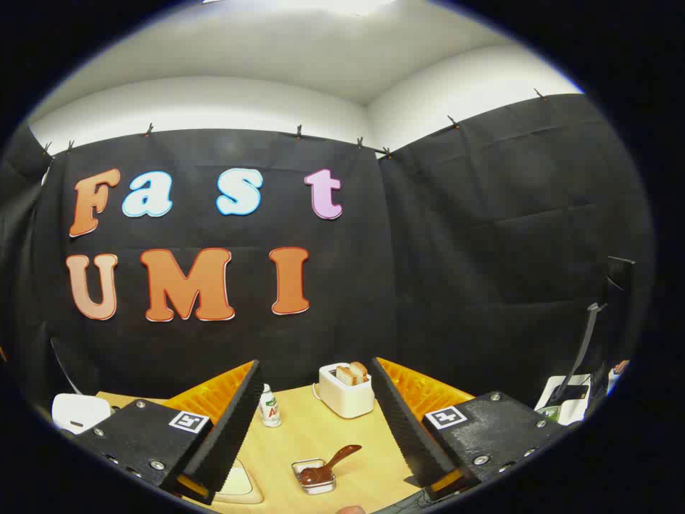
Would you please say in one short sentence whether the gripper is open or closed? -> The gripper is open.
Where along the depth axis is the tabletop at pixel [297, 428], counting from the camera? No need to be exact. Tell me briefly. -> About 51 centimetres.
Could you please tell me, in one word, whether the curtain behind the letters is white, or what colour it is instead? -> Black
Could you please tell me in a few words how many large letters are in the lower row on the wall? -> Three letters
Out of the surface at [317, 199] and the surface at [151, 228], which is closer in? Tell me briefly. -> The nearer one is the surface at [151, 228].
If I'm looking through this camera, how far away is the bottle at pixel [270, 407]? No need to be exact. Tell me briefly. -> I'd say 51 centimetres.
